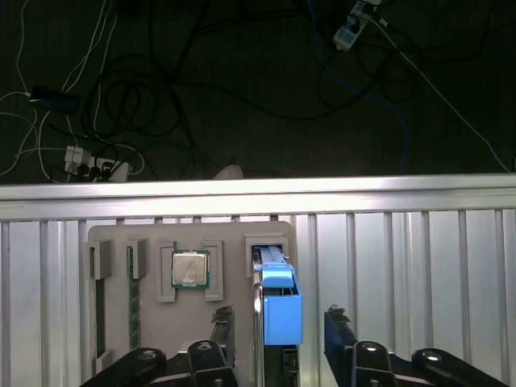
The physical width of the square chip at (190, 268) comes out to 3.6 centimetres.
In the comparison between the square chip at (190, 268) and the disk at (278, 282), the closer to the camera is the disk.
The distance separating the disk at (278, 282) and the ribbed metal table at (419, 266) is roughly 22.4 centimetres.
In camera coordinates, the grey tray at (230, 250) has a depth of 31.9 centimetres.
